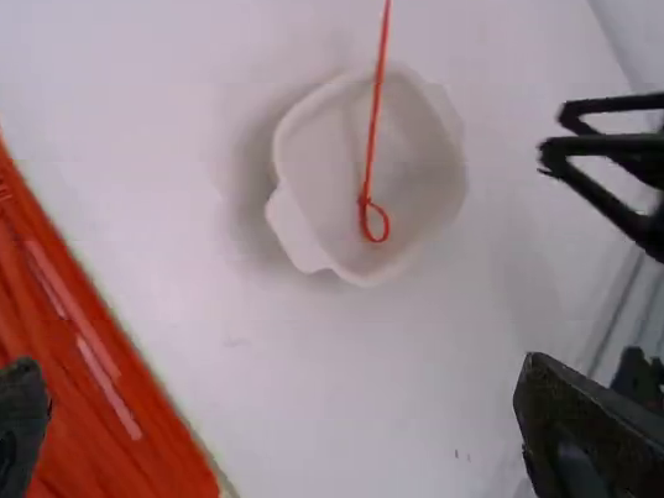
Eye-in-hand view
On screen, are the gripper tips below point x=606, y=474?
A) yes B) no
B) no
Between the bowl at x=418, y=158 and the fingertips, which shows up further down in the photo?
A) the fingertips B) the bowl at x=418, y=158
A) the fingertips
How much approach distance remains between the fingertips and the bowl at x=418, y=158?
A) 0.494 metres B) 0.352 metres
B) 0.352 metres
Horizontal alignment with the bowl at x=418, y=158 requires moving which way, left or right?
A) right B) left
A) right
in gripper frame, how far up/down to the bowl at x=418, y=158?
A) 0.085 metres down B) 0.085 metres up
A) 0.085 metres down
